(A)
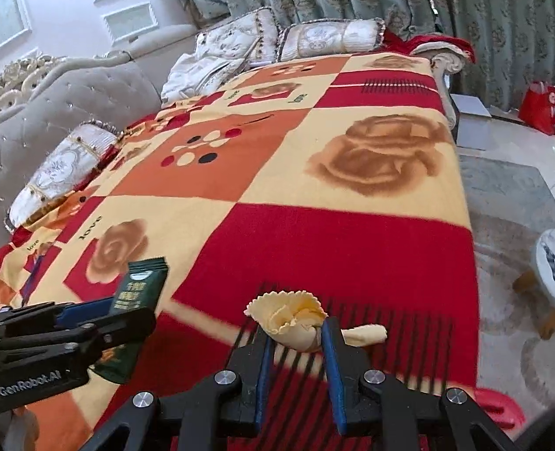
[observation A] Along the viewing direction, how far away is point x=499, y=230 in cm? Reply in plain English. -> It's roughly 68.6 centimeters from the lens.
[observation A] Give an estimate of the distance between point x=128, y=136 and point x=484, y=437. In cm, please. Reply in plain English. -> 136.4 centimeters
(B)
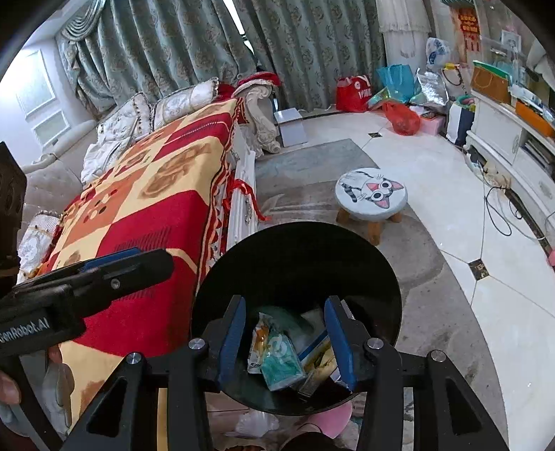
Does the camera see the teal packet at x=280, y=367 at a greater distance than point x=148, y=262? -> Yes.
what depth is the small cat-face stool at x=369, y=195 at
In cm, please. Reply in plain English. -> It's roughly 69.5 centimeters from the lens.
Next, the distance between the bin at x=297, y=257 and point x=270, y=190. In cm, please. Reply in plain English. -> Approximately 87.9 centimeters.
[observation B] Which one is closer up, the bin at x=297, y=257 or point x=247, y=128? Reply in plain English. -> The bin at x=297, y=257 is closer.
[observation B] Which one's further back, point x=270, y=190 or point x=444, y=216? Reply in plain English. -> That would be point x=270, y=190.
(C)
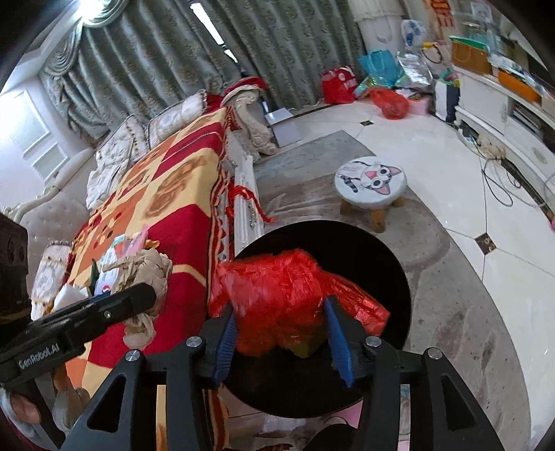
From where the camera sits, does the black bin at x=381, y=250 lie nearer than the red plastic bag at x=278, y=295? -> No.
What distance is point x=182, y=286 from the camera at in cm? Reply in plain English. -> It's about 23.9 centimeters away.
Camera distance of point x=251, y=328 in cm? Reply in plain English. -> I'd estimate 10.4 centimeters.
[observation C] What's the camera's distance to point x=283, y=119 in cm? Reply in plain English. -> 123.5 centimeters from the camera.
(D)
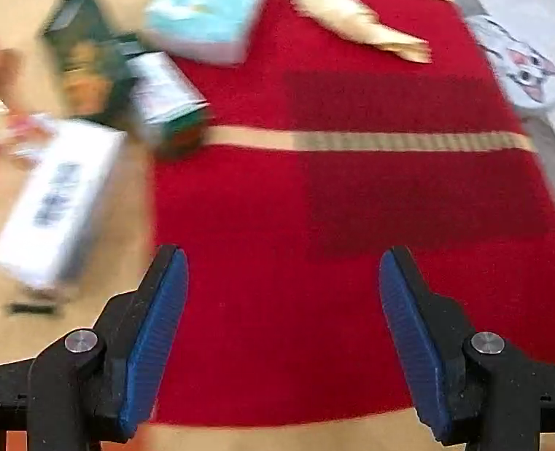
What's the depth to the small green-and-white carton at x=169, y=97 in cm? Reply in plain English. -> The depth is 19.7 centimeters.
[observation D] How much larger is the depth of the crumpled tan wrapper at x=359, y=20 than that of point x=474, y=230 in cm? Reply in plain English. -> Just about 3.3 centimeters.
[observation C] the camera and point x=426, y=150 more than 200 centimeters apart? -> No.
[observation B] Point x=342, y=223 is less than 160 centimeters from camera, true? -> Yes.
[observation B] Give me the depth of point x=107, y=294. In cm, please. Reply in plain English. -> 7.8 centimeters.
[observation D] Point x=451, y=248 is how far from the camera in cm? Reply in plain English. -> Somewhere near 21.1 centimeters.
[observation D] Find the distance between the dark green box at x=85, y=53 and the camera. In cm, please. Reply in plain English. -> 19.8 centimeters or so.
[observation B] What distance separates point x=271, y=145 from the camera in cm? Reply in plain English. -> Looks like 137.5 centimeters.
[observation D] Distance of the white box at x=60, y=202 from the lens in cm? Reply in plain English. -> The white box at x=60, y=202 sits about 16.1 centimeters away.
